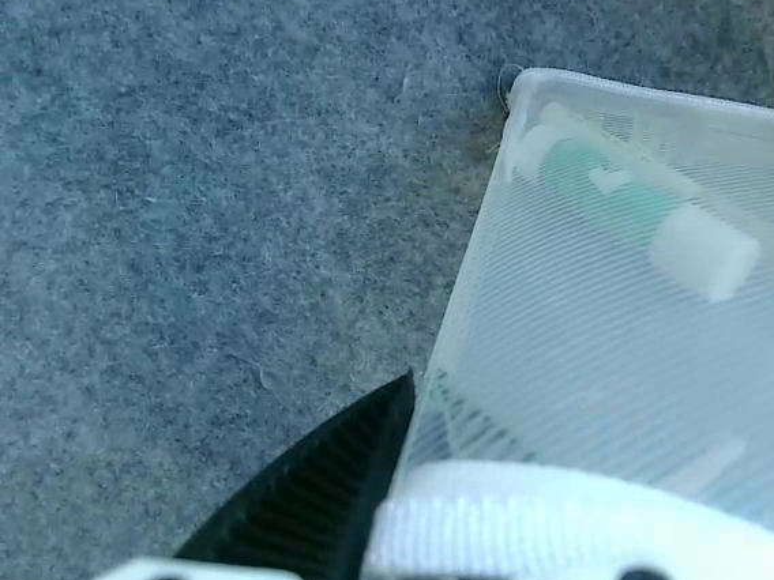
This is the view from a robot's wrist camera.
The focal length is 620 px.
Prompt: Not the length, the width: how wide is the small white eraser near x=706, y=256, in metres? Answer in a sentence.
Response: Width-wise, the small white eraser near x=706, y=256 comes in at 0.043 metres.

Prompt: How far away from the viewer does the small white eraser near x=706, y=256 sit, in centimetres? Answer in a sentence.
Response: The depth of the small white eraser near x=706, y=256 is 25.4 centimetres.

